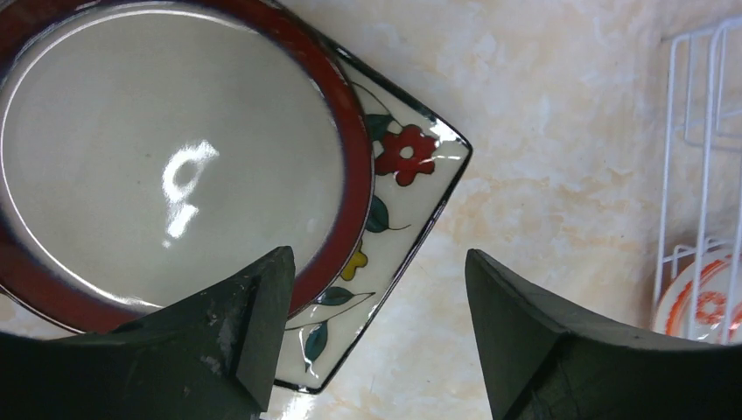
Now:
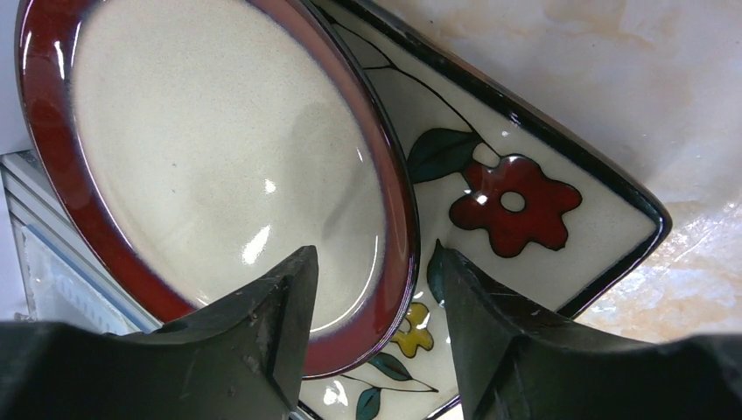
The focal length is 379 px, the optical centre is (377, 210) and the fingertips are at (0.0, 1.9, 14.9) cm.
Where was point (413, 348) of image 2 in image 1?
[352, 271]
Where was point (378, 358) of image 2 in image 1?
[323, 295]
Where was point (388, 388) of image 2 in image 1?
[334, 316]
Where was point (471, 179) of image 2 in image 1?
[384, 143]
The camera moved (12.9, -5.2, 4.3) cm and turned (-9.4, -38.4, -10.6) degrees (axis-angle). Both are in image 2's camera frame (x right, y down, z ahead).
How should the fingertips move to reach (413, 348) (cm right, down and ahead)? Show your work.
Same point in image 1: (352, 271)
Lens distortion: small
Corrected for the turn = (352, 271) rotated by (9.4, 38.4, 10.6) degrees = (628, 233)
Shift in x = 628 - 413 = 215 px
Pixels from centre = 628 - 377 = 251 px
Depth = (focal length × move right - pixels from centre × move ahead) / shift = (379 × 12.9 - 251 × 4.3) / 215 = (4889.1 - 1079.3) / 215 = 3809.8 / 215 = 17.7 cm
Right of the camera = (x - centre x) × depth / focal length = (413 - 377) × 17.7 / 379 = 1.7 cm
Down from the camera = (y - centre y) × depth / focal length = (348 - 210) × 17.7 / 379 = 6.4 cm
From the fingertips = (right, down, depth) - fingertips = (1.7, 6.4, 17.7) - (0.0, 1.9, 14.9) = (1.7, 4.5, 2.8) cm
Would closing now pinch that exact spot? no
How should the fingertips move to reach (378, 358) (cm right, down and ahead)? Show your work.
Same point in image 1: (323, 295)
Lens distortion: small
Corrected for the turn = (323, 295) rotated by (9.4, 38.4, 10.6) degrees = (584, 250)
Shift in x = 584 - 378 = 206 px
Pixels from centre = 584 - 377 = 207 px
Depth = (focal length × move right - pixels from centre × move ahead) / shift = (379 × 12.9 - 207 × 4.3) / 206 = (4889.1 - 890.1) / 206 = 3999 / 206 = 19.4 cm
Right of the camera = (x - centre x) × depth / focal length = (378 - 377) × 19.4 / 379 = 0.1 cm
Down from the camera = (y - centre y) × depth / focal length = (358 - 210) × 19.4 / 379 = 7.6 cm
From the fingertips = (right, down, depth) - fingertips = (0.1, 7.6, 19.4) - (0.0, 1.9, 14.9) = (0.1, 5.7, 4.5) cm
Would closing now pinch that exact spot? no
